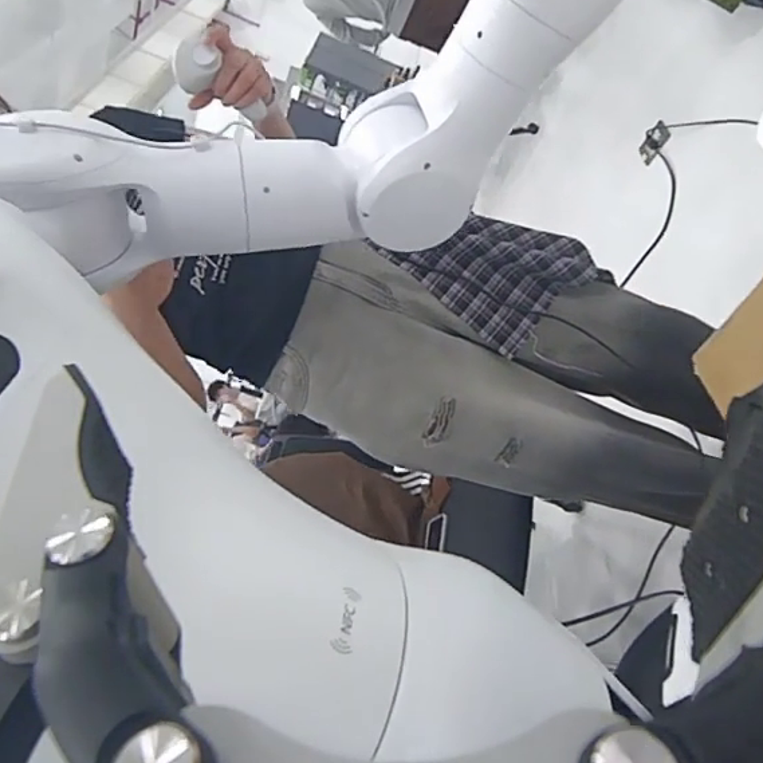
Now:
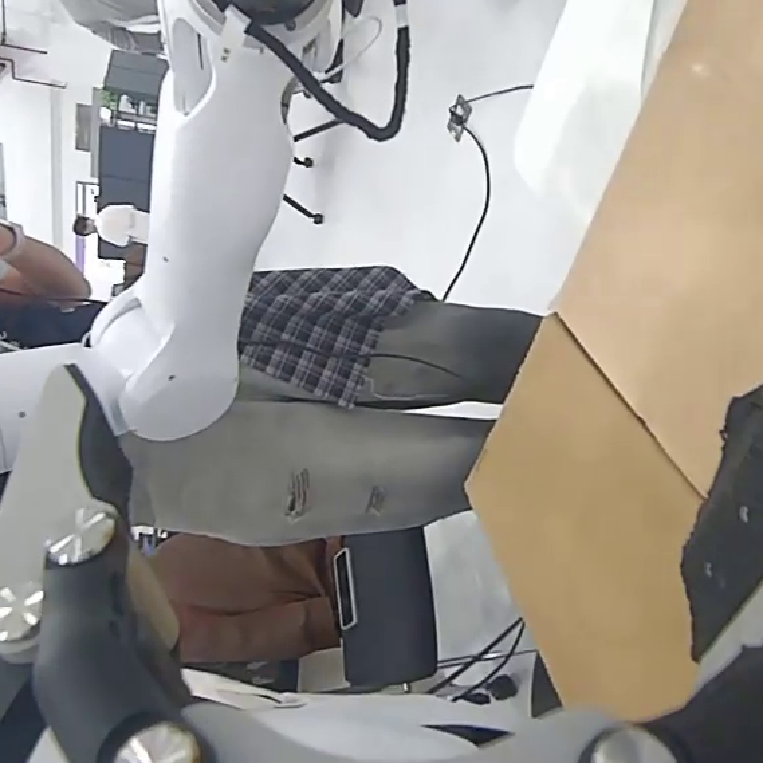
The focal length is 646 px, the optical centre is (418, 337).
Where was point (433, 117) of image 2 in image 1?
[626, 138]
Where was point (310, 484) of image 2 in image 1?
[454, 414]
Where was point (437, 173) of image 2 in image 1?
[619, 192]
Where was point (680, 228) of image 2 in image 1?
out of view
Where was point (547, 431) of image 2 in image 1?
out of view
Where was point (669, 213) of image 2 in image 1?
out of view
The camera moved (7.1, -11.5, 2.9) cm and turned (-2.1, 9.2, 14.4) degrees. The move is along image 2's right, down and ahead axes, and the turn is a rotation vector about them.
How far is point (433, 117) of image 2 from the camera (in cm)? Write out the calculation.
Same point in image 1: (626, 138)
Lens distortion: small
Without the rotation = (626, 138) rotated by (2.1, -9.2, -14.4) degrees = (462, 87)
Parallax in y = 87 - 117 = -30 px
Pixels from centre = 87 - 337 = -250 px
Depth = (focal length * move down - pixels from centre * move ahead) / parallax = (646 * (-11.5) - (-250) * 2.9) / (-30) = (-7429 - (-725)) / (-30) = -6704 / (-30) = 223.5 cm
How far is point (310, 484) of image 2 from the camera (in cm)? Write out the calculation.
Same point in image 1: (454, 414)
Lens distortion: small
Without the rotation = (454, 414) rotated by (2.1, -9.2, -14.4) degrees = (366, 392)
Parallax in y = 392 - 484 = -92 px
Pixels from centre = 392 - 337 = 55 px
Depth = (focal length * move down - pixels from centre * move ahead) / parallax = (646 * (-11.5) - 55 * 2.9) / (-92) = (-7429 - 159.5) / (-92) = -7588.5 / (-92) = 82.5 cm
